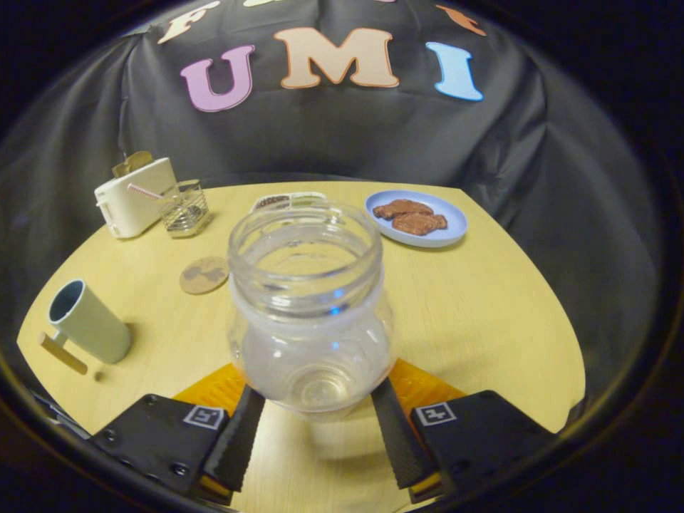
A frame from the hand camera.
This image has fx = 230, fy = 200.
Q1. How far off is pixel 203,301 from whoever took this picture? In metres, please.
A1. Estimated at 0.253 metres.

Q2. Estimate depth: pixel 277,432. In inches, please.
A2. About 5.3 inches.

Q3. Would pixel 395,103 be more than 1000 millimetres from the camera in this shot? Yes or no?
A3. no

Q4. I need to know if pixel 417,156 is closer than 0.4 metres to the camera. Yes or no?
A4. no

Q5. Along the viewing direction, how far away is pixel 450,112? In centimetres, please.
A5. 51.5 centimetres or so.

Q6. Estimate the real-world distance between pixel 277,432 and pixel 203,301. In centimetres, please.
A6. Roughly 20.1 centimetres.

